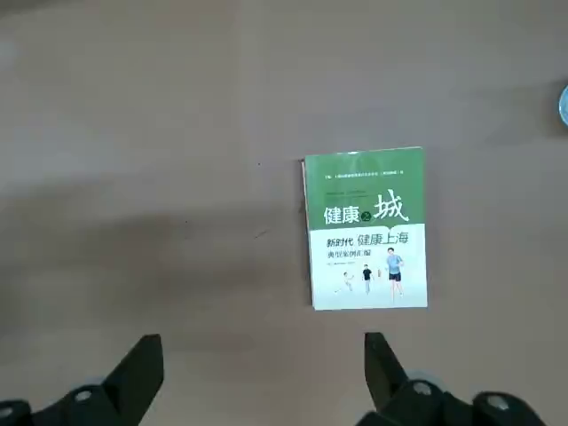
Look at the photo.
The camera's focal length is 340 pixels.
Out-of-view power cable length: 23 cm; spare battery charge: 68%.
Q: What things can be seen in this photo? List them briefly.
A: A book, two black gripper jaws, and part of a round bluish object at the right edge
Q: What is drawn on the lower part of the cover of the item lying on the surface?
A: The lower part of the cover shows small illustrated figures of people on a pale background.
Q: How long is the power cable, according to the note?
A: 23 cm
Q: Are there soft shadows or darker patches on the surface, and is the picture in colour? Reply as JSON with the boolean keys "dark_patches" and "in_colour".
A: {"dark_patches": true, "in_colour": true}
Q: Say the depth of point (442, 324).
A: That's 567 mm.
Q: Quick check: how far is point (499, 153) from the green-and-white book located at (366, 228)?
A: The distance is about 241 mm.
